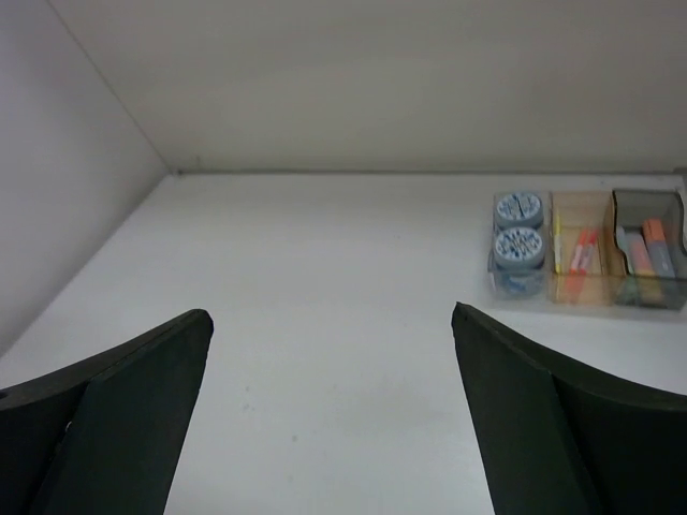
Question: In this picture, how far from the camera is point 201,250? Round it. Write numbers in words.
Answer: eighty-four centimetres

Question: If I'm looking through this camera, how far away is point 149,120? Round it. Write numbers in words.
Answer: one hundred one centimetres

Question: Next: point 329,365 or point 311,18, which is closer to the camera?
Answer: point 329,365

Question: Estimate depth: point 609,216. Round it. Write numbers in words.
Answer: fifty-nine centimetres

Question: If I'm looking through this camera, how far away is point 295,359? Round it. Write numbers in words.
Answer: sixty-one centimetres

